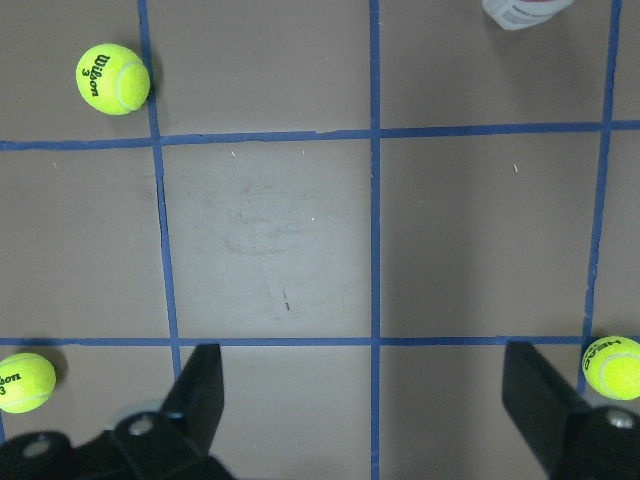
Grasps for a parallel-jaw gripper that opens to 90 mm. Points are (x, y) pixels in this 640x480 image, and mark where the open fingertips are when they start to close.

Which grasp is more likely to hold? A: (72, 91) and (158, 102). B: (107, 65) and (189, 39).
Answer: A

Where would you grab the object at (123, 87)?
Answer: [[110, 124], [123, 35]]

